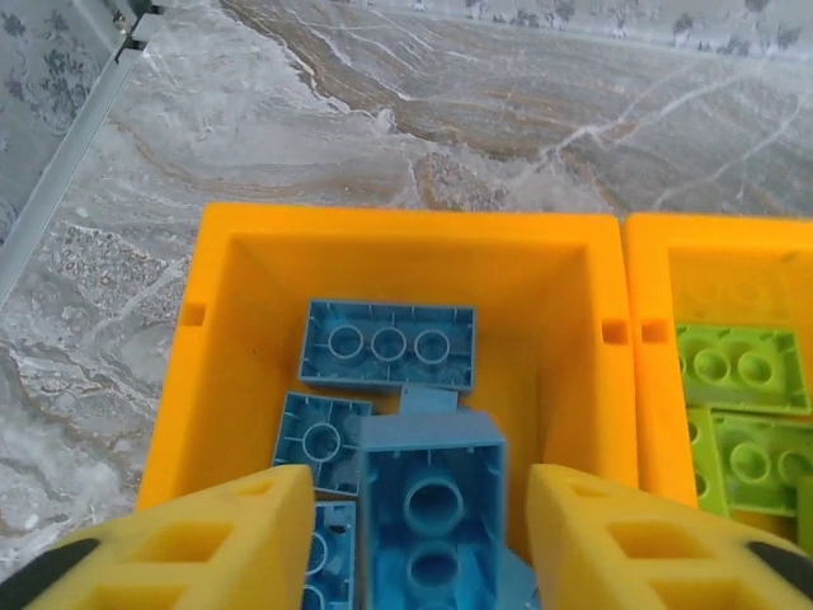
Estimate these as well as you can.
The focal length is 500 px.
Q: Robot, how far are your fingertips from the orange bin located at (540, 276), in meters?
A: I estimate 0.083 m.
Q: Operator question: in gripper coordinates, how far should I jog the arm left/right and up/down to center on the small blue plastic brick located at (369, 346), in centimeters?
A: It's 1.8 cm to the left and 2.1 cm down in the gripper's frame.
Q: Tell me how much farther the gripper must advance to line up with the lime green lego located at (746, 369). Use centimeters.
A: That'd be 8.8 cm.
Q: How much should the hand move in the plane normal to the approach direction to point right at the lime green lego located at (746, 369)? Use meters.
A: The alignment correction needed for the lime green lego located at (746, 369) in the tool frame is 0.122 m to the right and 0.029 m down.
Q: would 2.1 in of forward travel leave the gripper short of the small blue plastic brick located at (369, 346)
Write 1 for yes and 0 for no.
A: 1
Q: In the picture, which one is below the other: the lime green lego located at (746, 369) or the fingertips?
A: In the picture, the fingertips are below the lime green lego located at (746, 369).
